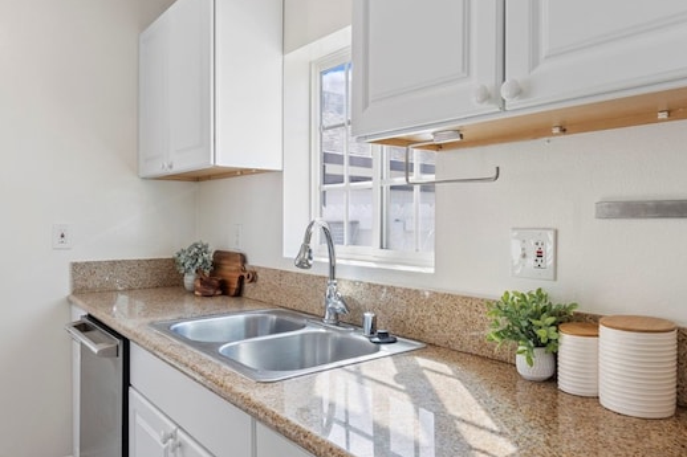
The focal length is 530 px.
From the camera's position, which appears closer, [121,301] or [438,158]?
[438,158]

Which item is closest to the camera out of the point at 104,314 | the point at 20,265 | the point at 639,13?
the point at 639,13

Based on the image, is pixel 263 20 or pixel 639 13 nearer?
pixel 639 13

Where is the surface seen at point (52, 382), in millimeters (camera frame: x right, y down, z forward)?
(-1347, 712, 2450)

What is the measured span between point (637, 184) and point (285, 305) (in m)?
1.39

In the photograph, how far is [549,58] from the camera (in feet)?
2.91

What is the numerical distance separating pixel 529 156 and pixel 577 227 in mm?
210

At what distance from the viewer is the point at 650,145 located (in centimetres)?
105

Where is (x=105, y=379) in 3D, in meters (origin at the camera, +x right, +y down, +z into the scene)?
(-0.85, 0.54, 1.89)

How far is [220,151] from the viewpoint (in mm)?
2009

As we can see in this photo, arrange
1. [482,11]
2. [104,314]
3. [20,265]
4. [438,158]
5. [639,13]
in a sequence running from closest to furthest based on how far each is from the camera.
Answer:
1. [639,13]
2. [482,11]
3. [438,158]
4. [104,314]
5. [20,265]

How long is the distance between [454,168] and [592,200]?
0.41m

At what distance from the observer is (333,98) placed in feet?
7.15

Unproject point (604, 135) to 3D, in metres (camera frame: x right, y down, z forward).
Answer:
(0.56, -0.20, 1.12)

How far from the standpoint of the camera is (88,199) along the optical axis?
8.33 ft

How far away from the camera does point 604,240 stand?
1.12 meters

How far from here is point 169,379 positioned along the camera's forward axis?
146 centimetres

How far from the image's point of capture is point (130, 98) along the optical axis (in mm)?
2647

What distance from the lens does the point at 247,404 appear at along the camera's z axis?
106cm

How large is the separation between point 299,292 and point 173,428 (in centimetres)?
73

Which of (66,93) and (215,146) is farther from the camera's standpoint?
(66,93)

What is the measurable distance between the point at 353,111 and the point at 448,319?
0.61 metres

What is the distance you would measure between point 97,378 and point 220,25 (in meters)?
1.41
